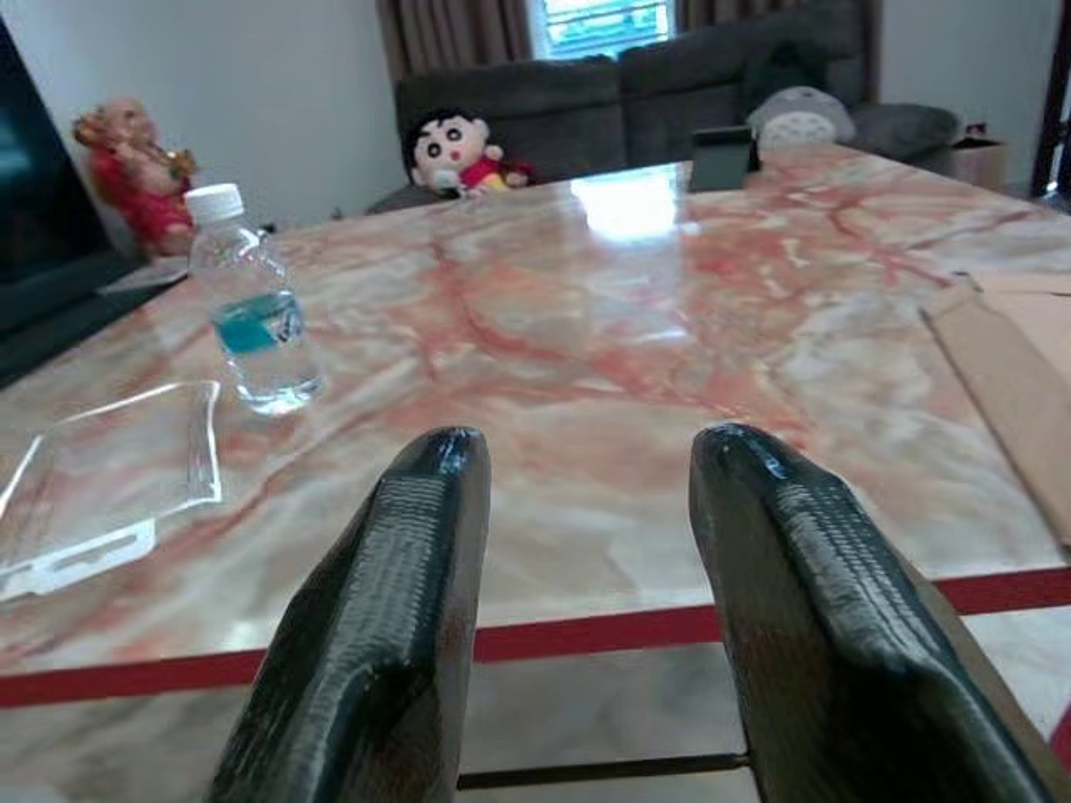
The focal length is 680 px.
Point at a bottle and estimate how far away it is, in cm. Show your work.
Location: (258, 322)
Edge pixels: (206, 186), (291, 408)
Size in pixels = sqrt((291 - 206)^2 + (408 - 186)^2) = 238 px
Real size ≈ 13.8 cm
Distance = focal length * real size / size in pixels = 680 * 13.8 / 238 = 39.4 cm
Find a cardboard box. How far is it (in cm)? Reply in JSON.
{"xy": [1001, 327], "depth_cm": 34.0}
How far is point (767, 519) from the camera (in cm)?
7.1
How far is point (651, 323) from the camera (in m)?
0.46
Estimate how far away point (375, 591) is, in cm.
6.0
